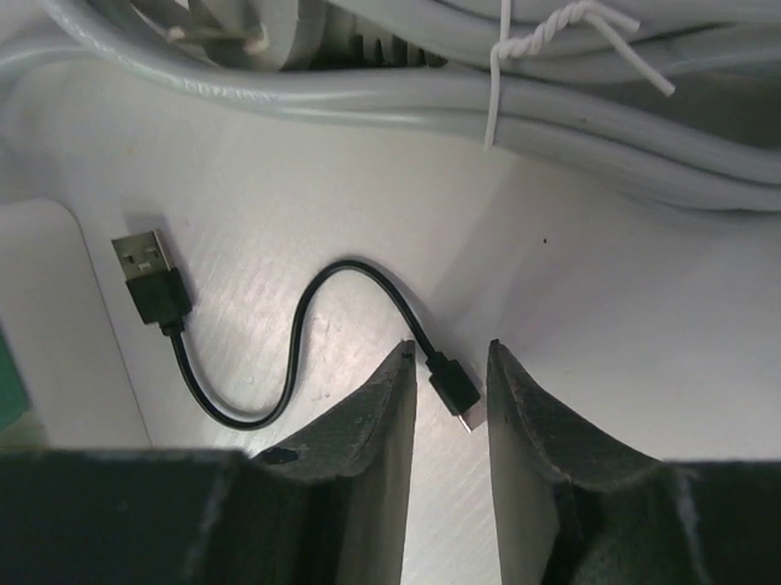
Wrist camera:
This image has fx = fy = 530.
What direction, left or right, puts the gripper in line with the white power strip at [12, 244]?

left

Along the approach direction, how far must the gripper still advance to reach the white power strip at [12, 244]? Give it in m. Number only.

0.011

